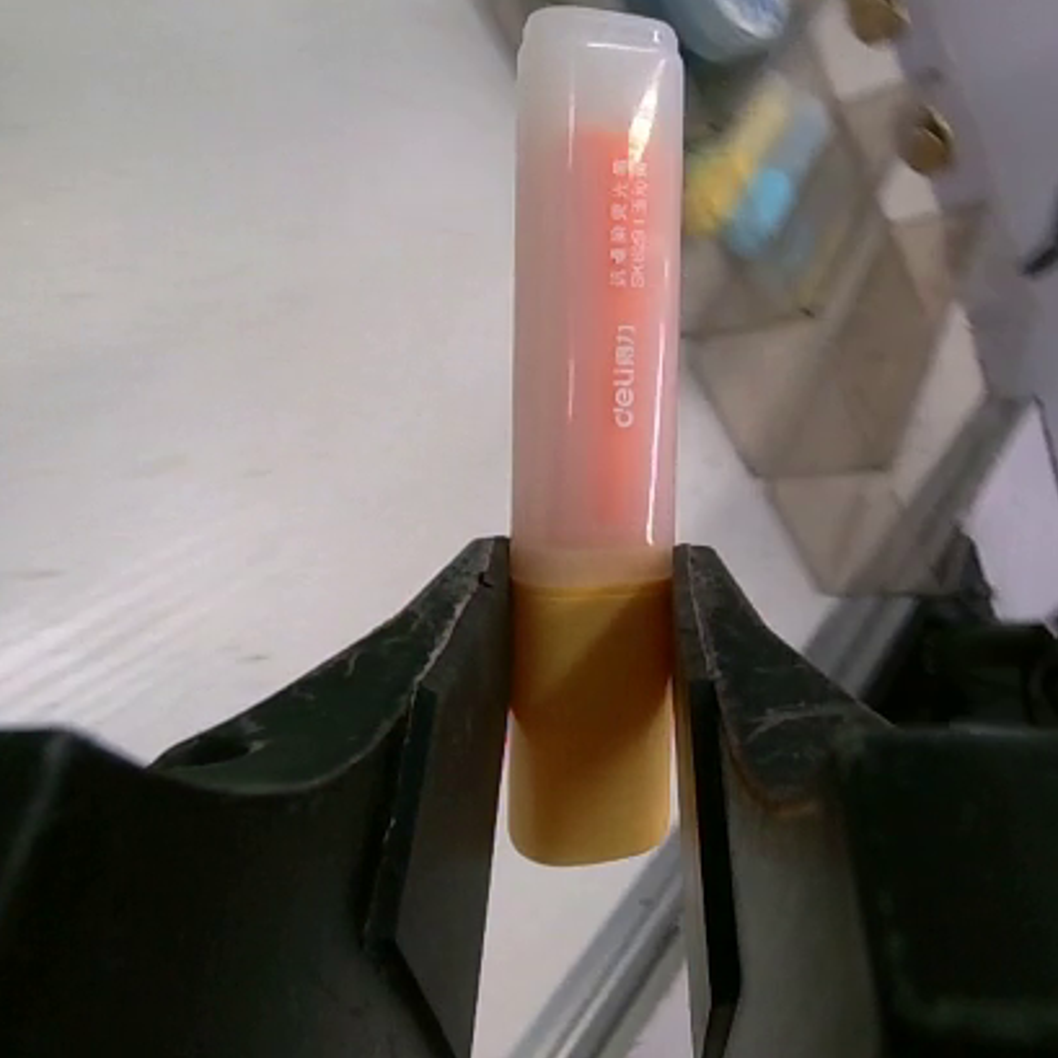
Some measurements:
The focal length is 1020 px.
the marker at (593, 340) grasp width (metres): 0.02
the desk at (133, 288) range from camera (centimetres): 25
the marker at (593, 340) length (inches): 4
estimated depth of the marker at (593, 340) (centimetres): 13
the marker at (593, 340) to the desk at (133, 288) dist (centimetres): 17
